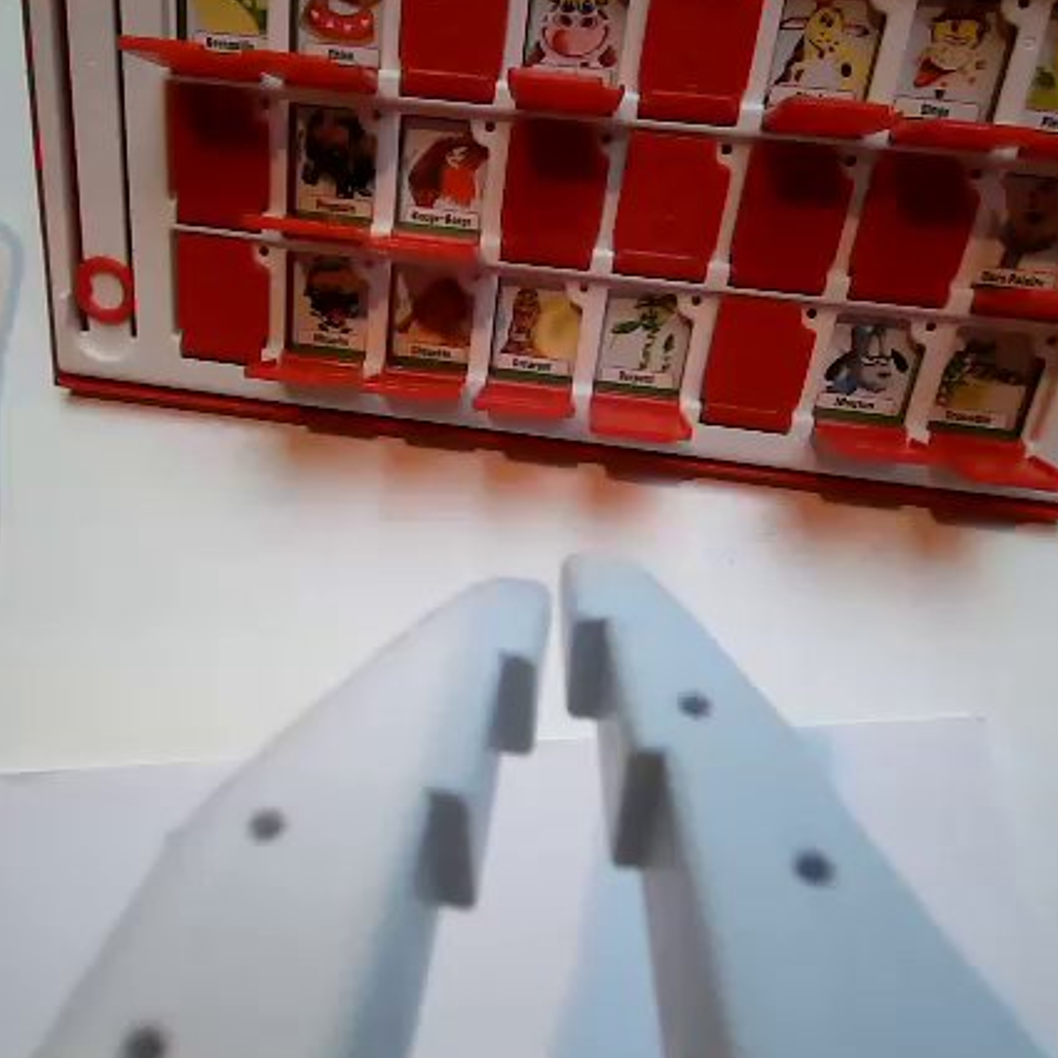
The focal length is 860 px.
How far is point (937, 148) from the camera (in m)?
0.215
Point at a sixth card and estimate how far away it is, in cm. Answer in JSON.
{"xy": [825, 43], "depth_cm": 21.7}
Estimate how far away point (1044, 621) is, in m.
0.242
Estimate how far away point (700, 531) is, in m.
0.257
